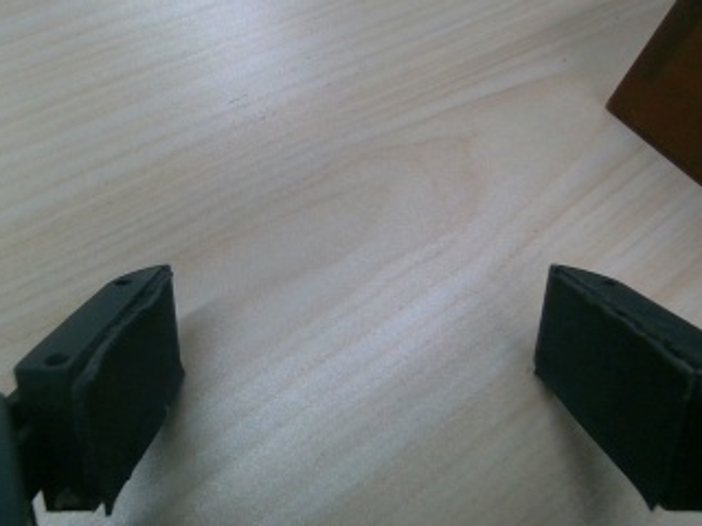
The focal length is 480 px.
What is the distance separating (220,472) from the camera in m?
0.092

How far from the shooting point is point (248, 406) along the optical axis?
0.324 feet

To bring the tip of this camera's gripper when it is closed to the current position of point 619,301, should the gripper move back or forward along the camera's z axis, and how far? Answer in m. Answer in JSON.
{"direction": "back", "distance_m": 0.035}

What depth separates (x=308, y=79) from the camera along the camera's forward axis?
0.487 ft

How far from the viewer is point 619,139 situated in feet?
0.472

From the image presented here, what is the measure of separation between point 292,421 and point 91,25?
150 mm

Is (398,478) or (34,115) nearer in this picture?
(398,478)

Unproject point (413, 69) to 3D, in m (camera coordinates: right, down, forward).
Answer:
(0.020, -0.062, 0.154)

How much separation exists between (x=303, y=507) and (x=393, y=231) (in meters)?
0.067

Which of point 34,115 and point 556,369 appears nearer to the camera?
point 556,369

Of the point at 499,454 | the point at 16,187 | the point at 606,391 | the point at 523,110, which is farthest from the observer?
the point at 523,110

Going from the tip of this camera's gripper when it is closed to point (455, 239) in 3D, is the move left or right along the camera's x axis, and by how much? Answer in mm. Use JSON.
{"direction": "right", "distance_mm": 26}

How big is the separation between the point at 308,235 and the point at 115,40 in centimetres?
10.1

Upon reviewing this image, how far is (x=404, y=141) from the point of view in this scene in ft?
0.454

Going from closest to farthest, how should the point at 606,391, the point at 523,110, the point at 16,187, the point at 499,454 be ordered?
the point at 606,391
the point at 499,454
the point at 16,187
the point at 523,110

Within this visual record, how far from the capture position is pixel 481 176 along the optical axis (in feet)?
0.439

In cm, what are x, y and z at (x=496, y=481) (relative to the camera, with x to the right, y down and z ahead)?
(2.8, 4.3, 9.6)

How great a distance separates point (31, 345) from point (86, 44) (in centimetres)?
10.5

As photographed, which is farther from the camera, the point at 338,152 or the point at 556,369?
the point at 338,152

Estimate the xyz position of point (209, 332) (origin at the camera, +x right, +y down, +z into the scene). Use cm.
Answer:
(-3.2, 1.6, 10.6)

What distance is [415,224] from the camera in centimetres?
12.5

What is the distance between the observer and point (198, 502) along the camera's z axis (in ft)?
0.292

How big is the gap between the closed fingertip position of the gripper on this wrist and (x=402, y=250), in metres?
0.018

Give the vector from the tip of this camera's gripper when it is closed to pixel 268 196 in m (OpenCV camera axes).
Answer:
(-0.022, -0.025, 0.012)

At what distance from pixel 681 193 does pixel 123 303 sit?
0.142 metres

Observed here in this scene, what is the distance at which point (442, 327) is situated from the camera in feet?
0.366

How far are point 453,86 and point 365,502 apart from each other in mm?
120
